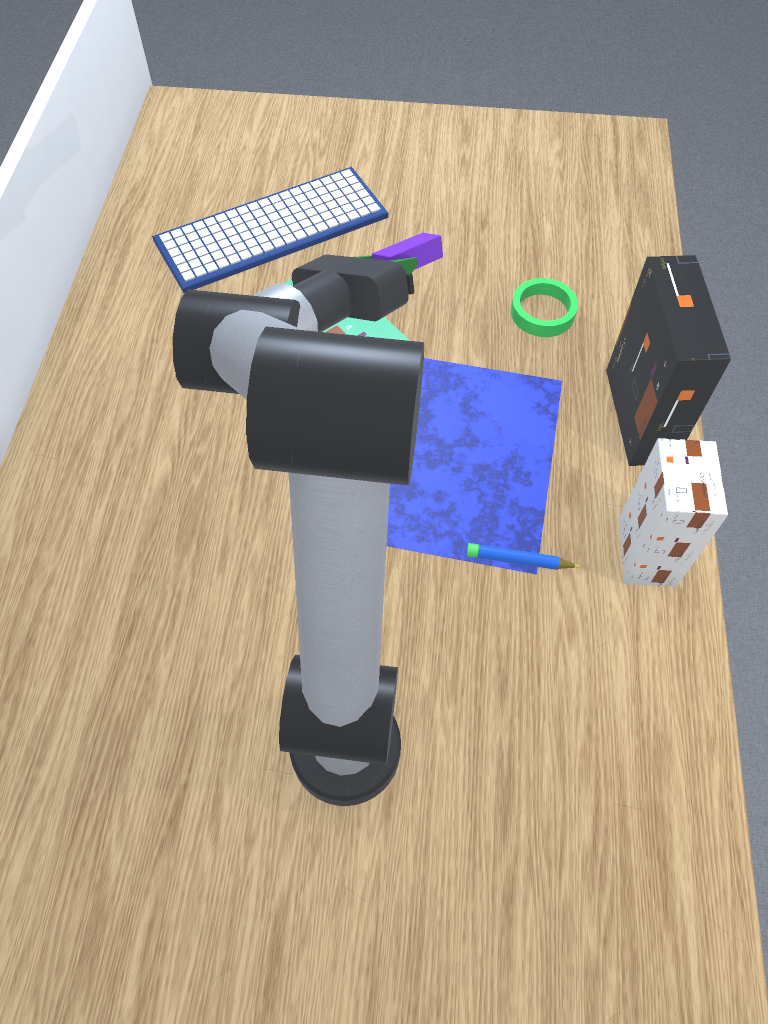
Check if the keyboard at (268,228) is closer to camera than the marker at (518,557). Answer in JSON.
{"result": false}
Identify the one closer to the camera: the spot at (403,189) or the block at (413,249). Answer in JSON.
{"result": "block at (413,249)"}
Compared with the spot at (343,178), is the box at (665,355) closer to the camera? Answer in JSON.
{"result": true}
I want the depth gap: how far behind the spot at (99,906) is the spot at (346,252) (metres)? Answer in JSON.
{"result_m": 0.48}
